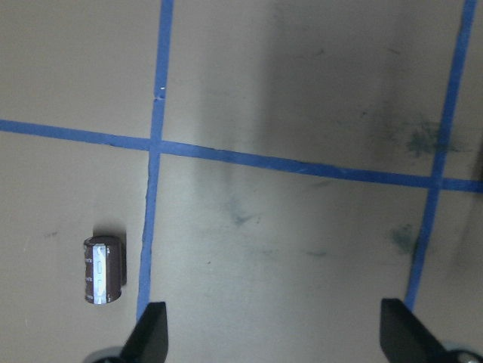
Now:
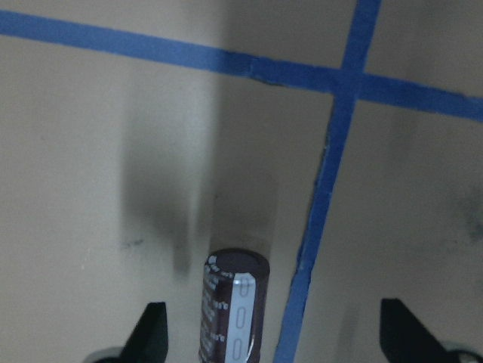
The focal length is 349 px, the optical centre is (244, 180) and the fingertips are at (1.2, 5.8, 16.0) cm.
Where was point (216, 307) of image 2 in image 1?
[86, 261]
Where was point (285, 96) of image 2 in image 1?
[124, 152]
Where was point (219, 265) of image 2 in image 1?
[90, 240]
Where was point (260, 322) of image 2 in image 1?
[114, 272]
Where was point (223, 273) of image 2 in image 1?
[89, 243]
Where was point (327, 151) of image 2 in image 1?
[150, 179]
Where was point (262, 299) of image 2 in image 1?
[115, 259]
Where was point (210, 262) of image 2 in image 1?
[86, 240]
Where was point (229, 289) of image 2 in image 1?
[91, 251]
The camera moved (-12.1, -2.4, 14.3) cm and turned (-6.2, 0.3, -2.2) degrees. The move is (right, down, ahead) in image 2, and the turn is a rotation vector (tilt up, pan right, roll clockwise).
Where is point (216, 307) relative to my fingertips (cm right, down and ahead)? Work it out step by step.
Same point in image 1: (86, 261)
Lens distortion: small
Without the rotation = (86, 261) rotated by (6.2, -0.3, 2.2) degrees = (84, 216)
Disparity in x = 84 - 216 = -132 px
Pixels from centre = 84 - 244 = -160 px
Depth = (focal length * move right - pixels from centre * move ahead) / disparity = (349 * (-12.1) - (-160) * 14.3) / (-132) = (-4222.9 - (-2288)) / (-132) = -1934.9 / (-132) = 14.7 cm
Right of the camera = (x - centre x) * depth / focal length = (216 - 244) * 14.7 / 349 = -1.2 cm
Down from the camera = (y - centre y) * depth / focal length = (307 - 180) * 14.7 / 349 = 5.3 cm
From the fingertips = (right, down, depth) - fingertips = (-1.2, 5.3, 14.7) - (1.2, 5.8, 16.0) = (-2.4, -0.5, -1.3) cm
Between the fingers? maybe
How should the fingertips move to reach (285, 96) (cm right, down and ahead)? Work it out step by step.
Same point in image 1: (124, 152)
Lens distortion: small
Without the rotation = (124, 152) rotated by (6.2, -0.3, 2.2) degrees = (122, 109)
Disparity in x = 122 - 285 = -163 px
Pixels from centre = 122 - 244 = -122 px
Depth = (focal length * move right - pixels from centre * move ahead) / disparity = (349 * (-12.1) - (-122) * 14.3) / (-163) = (-4222.9 - (-1744.6)) / (-163) = -2478.3 / (-163) = 15.2 cm
Right of the camera = (x - centre x) * depth / focal length = (285 - 244) * 15.2 / 349 = 1.8 cm
Down from the camera = (y - centre y) * depth / focal length = (96 - 180) * 15.2 / 349 = -3.7 cm
From the fingertips = (right, down, depth) - fingertips = (1.8, -3.7, 15.2) - (1.2, 5.8, 16.0) = (0.6, -9.5, -0.8) cm
Between the fingers? no
